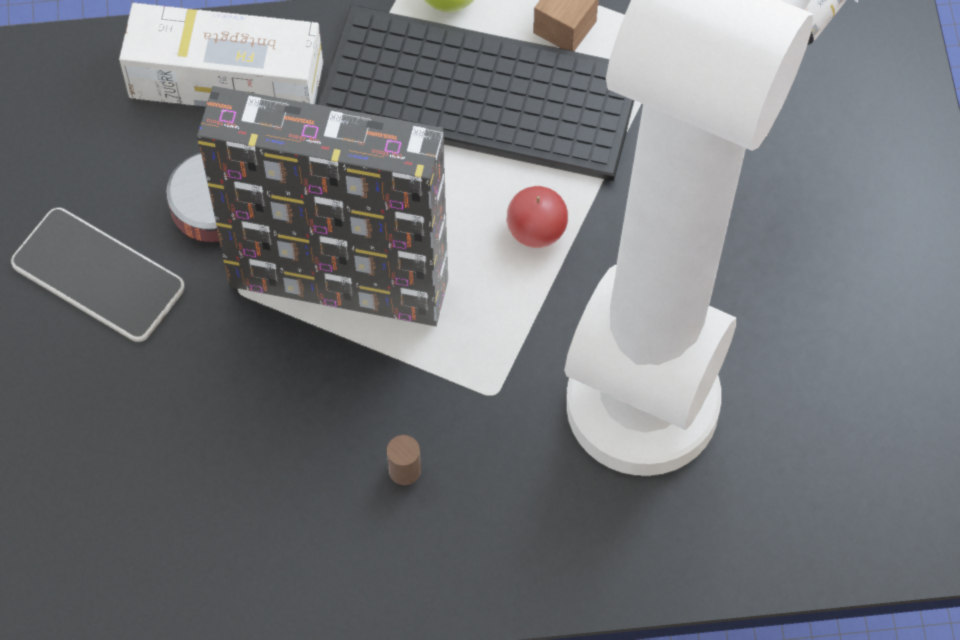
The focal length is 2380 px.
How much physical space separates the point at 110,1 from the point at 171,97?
2.896ft

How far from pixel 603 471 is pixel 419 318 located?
0.227 meters

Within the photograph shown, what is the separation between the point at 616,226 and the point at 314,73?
33.1 centimetres

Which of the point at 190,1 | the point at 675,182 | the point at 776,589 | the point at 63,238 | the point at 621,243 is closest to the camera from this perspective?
the point at 675,182

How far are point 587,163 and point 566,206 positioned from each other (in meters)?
0.068

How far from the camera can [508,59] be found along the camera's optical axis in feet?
7.731

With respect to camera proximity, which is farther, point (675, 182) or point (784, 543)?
point (784, 543)

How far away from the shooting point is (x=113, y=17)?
2.398m

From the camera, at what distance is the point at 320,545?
7.035 feet

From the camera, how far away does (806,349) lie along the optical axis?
7.316 feet

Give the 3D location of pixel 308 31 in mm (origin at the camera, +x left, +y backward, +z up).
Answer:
(166, -2304, 279)

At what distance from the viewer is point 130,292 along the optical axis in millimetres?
2250

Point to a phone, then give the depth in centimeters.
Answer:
(98, 274), 225.9 centimeters

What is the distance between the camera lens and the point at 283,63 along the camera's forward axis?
228.8 centimetres

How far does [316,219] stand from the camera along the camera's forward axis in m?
2.098

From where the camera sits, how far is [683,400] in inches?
80.23

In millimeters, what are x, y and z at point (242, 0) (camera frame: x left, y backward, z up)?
(317, -3180, 427)

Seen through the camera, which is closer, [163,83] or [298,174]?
[298,174]
